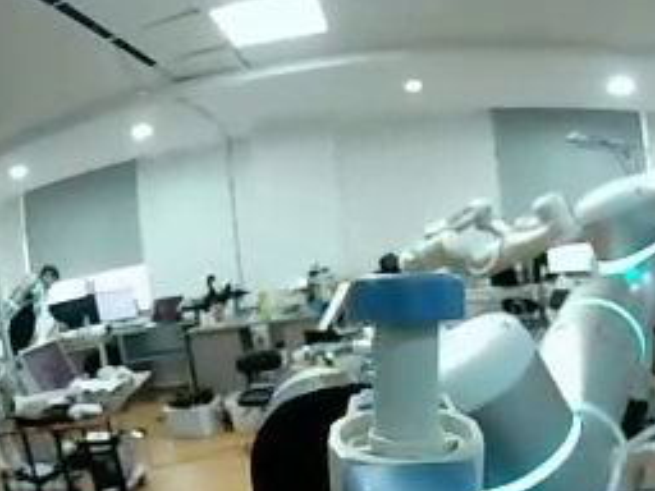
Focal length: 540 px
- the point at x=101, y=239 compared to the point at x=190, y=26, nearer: The point at x=190, y=26
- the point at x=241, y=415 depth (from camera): 3.65 m
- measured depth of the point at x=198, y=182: 5.54 m
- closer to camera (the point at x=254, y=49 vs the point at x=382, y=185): The point at x=254, y=49
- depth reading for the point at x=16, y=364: 2.61 m
